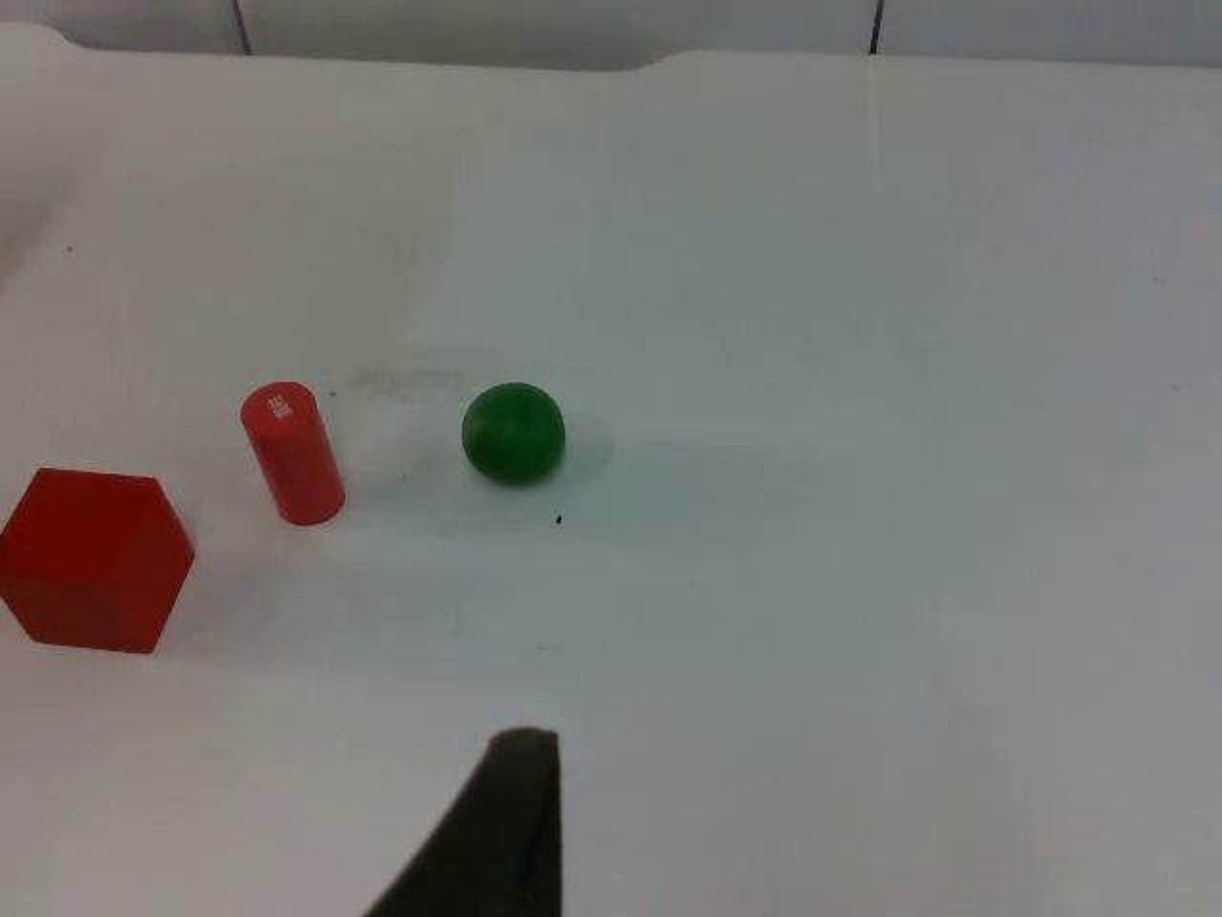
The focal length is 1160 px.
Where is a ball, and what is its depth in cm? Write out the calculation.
Position in the image: (514, 434)
Endpoints: (463, 434), (566, 434)
Apparent span = 566 - 463 = 103 px
True span: about 4.4 cm
Distance from the camera = focal length * true span / apparent span = 1160 * 4.4 / 103 = 49.6 cm
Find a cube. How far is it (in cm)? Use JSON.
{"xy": [92, 558], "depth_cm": 42.5}
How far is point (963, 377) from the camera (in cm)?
54.9
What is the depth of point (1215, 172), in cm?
65.1
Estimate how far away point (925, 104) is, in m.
0.697
